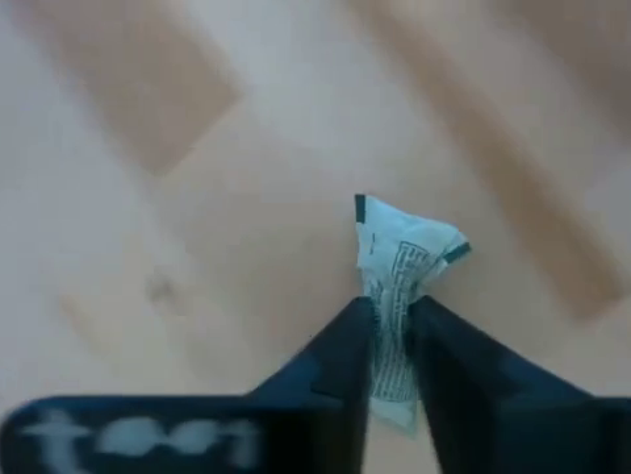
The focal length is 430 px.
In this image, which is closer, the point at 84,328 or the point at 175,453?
the point at 175,453

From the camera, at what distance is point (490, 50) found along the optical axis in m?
0.096

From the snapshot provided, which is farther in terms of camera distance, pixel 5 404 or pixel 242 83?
pixel 5 404

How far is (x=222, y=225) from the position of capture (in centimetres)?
11.9

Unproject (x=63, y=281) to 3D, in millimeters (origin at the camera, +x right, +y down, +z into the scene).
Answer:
(-75, 13, 135)

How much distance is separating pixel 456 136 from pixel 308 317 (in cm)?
6.0

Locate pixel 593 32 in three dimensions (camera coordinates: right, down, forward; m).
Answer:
(0.063, -0.046, 0.090)

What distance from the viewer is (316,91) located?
0.109 metres

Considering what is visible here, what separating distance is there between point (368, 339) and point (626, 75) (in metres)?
0.082

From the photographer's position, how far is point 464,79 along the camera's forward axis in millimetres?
99

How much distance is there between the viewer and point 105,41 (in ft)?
0.409

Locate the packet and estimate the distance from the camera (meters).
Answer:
(389,341), 0.100 meters

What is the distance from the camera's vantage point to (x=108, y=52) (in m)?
0.125

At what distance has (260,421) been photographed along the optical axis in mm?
35

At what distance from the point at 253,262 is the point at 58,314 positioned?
66mm

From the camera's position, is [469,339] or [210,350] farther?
[210,350]

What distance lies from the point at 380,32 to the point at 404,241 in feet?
0.170

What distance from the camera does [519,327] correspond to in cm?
9.9
